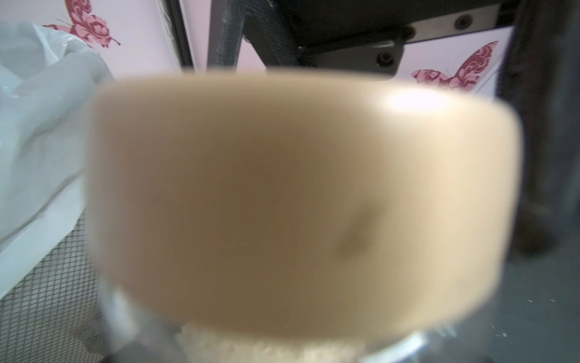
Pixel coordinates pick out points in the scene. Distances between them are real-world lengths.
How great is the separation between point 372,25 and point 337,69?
0.024 meters

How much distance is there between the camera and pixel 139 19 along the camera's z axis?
0.597 metres

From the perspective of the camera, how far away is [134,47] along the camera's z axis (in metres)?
0.605

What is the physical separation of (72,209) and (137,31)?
0.722 metres

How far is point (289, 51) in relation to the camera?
98mm

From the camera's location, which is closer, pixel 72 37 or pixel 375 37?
pixel 375 37

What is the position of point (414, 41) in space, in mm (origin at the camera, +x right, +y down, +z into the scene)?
(53, -54, 88)

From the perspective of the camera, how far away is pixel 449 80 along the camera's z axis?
58.7 centimetres

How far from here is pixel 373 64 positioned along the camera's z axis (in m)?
0.098

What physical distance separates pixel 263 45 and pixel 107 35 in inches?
28.17

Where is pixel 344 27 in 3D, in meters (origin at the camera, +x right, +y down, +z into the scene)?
(0.024, -0.063, 0.092)

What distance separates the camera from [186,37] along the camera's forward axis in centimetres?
71.2

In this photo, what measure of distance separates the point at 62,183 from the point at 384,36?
177mm

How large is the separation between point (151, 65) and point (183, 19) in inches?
7.16

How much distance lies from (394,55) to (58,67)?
16.4 cm

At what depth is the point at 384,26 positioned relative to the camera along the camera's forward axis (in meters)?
0.087

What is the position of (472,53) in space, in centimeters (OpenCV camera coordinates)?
(48.1, -30.3, 53.6)

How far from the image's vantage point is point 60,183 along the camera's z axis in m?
0.108

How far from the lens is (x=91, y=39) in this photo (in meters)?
0.504
